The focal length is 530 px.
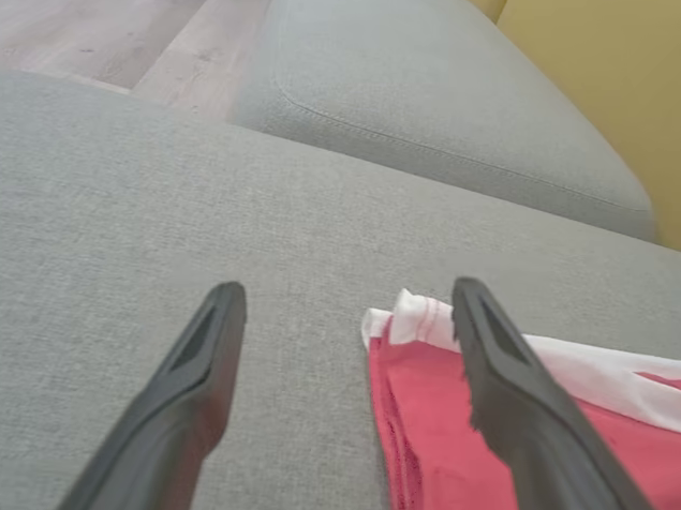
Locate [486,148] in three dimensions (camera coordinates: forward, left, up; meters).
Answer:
(0.615, -0.172, 0.126)

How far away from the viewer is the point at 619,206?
0.653 meters

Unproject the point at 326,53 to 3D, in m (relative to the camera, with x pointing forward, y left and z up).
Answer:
(0.666, 0.018, 0.258)

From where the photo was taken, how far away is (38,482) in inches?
6.48

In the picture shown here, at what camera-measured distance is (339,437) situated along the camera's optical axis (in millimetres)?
206

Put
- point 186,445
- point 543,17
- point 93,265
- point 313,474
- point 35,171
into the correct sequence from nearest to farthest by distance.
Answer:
point 186,445 < point 313,474 < point 93,265 < point 35,171 < point 543,17

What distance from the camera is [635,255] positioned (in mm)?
432

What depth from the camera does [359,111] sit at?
0.584 m

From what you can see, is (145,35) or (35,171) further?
(145,35)

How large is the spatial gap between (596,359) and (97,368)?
231 mm

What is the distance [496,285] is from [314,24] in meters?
0.579

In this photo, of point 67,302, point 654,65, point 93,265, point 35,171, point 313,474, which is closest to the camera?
point 313,474

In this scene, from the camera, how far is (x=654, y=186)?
754mm

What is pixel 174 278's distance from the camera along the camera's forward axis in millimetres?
247

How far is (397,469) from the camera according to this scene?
0.198 meters

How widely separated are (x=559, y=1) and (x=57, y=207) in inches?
48.99

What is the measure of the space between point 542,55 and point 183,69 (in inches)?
34.87

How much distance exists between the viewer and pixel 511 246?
369 millimetres

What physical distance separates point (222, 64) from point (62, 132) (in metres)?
1.241

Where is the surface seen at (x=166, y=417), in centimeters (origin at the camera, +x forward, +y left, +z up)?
(7.2, 2.4, -2.2)

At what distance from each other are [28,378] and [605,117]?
0.967 metres

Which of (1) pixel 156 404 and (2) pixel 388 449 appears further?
(2) pixel 388 449

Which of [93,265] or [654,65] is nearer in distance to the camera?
[93,265]
